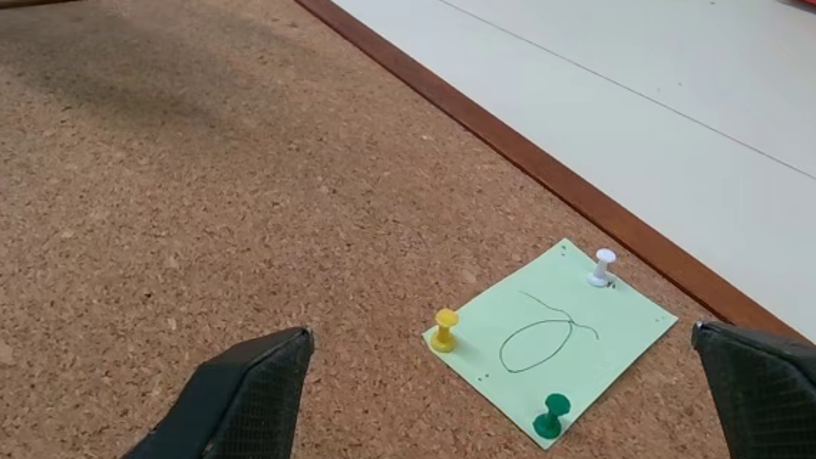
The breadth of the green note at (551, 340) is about 4.9 centimeters.
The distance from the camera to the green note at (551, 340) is 17.8 centimeters.
